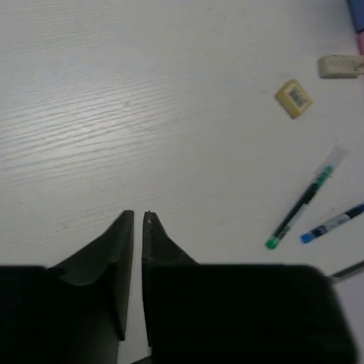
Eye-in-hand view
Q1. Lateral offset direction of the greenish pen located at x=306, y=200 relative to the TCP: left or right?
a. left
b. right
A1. b

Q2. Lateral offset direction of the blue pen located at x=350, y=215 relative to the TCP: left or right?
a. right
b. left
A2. a

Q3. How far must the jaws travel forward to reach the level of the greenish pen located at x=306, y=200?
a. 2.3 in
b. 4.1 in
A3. b

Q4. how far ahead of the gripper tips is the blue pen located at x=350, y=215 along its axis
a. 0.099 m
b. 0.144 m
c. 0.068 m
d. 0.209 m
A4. a

